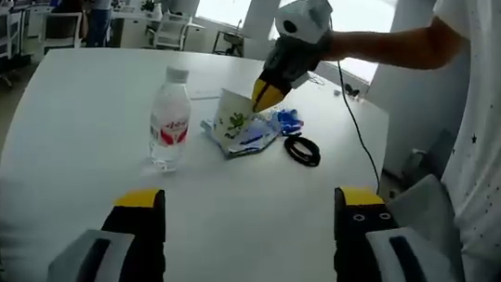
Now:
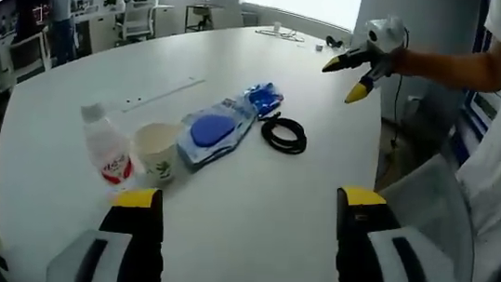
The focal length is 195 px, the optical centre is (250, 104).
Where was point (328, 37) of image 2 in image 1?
[347, 85]
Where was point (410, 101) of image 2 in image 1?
[414, 154]
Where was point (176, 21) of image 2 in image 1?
[205, 43]
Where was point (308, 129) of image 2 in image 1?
[323, 150]
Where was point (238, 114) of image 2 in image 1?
[266, 126]
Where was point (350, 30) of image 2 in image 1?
[368, 81]
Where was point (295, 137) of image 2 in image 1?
[310, 153]
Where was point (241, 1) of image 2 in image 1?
[270, 37]
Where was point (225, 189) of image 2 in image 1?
[252, 178]
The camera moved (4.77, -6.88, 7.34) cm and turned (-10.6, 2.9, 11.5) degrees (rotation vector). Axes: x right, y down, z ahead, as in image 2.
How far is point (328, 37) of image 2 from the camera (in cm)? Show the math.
Match in image 1: (347, 85)
Lens distortion: too large to triangulate
Depth by eye ≈ 160.1 cm
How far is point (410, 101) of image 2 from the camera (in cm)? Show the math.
Match in image 1: (414, 154)
Lens distortion: too large to triangulate
Depth by eye ≈ 134.5 cm
